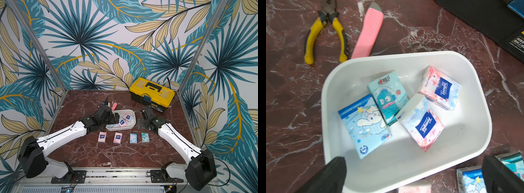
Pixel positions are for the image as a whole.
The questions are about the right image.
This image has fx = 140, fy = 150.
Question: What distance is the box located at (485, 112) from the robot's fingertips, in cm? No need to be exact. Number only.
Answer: 20

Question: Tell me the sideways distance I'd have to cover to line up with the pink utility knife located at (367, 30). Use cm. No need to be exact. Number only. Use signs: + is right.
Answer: -9

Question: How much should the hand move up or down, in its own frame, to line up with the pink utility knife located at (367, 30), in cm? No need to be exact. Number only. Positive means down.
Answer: -4

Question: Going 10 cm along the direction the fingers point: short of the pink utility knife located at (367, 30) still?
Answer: Yes

